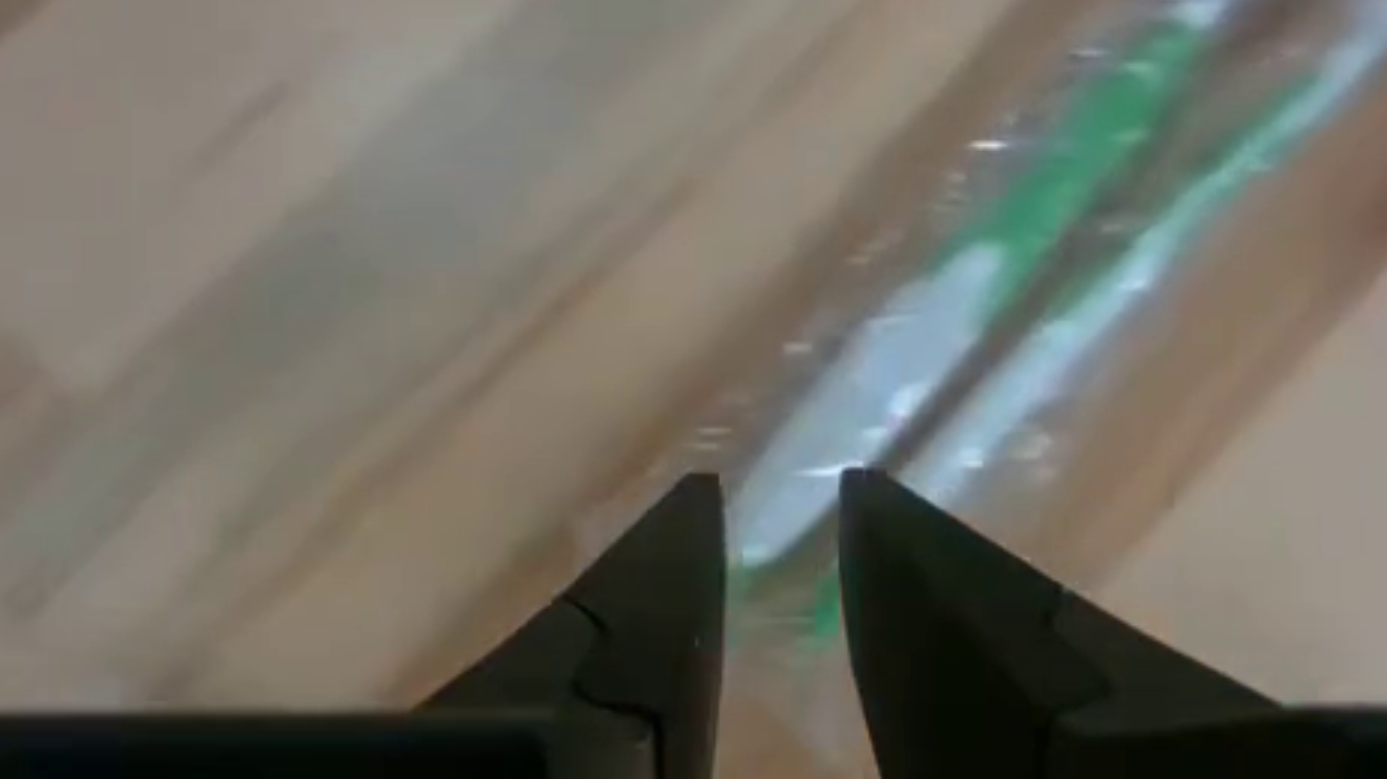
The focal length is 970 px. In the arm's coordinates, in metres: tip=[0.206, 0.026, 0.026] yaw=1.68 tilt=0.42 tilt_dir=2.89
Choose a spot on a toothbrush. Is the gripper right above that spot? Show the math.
Toothbrush: pixel (918, 340)
Where the gripper would land: (729, 474)
Offset right in the picture ≈ 0.029 m
Offset up in the picture ≈ 0.021 m
Picture right, in the arm's axes = (cos(yaw), sin(yaw)) = (cos(1.68), sin(1.68)) = (-0.109, 0.994)
Picture up, in the arm's axes = (-sin(yaw), cos(yaw)) = (-0.994, -0.109)
Move = offset right × picture right + offset up × picture up = 0.029 × (-0.109, 0.994) + 0.021 × (-0.994, -0.109) = (-0.024, 0.027) m
Target = tip + move = (0.206, 0.026) + (-0.024, 0.027) = (0.182, 0.053) m
Distance to move = √((-0.024)² + 0.027²) = 0.036 m
Lined up (within 0.02 m)? 0.036 ≥ 0.02, so no
